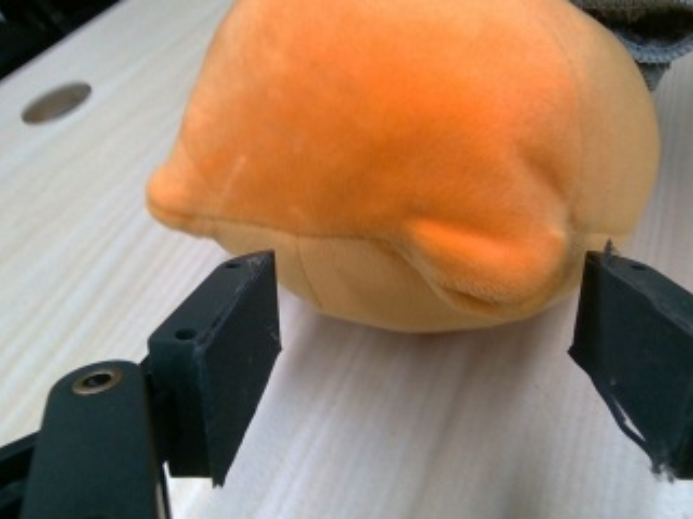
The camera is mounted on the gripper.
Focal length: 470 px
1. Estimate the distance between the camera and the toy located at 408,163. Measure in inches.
3.7 inches.
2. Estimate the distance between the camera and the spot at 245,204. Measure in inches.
3.8 inches.
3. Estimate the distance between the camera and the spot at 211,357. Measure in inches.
2.9 inches.
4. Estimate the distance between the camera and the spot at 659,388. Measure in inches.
2.8 inches.
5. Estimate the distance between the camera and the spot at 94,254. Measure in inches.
9.2 inches.
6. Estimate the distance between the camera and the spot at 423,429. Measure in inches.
5.7 inches.
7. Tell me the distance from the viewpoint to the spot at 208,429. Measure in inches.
2.9 inches.
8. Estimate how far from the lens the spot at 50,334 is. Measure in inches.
8.2 inches.
